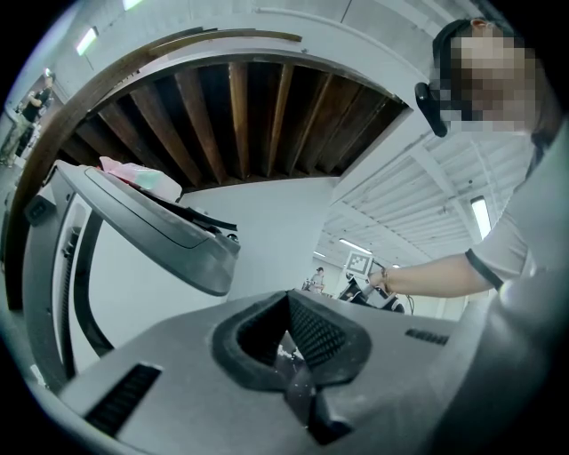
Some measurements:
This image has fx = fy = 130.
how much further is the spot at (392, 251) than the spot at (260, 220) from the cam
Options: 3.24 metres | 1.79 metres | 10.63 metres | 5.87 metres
1.79 metres

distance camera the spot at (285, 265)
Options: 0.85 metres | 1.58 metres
1.58 metres

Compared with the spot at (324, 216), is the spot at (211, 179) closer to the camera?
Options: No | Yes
Yes

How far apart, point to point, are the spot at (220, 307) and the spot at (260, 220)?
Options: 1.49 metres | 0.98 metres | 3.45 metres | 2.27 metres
1.49 metres

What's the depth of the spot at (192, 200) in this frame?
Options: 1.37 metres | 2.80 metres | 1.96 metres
1.37 metres

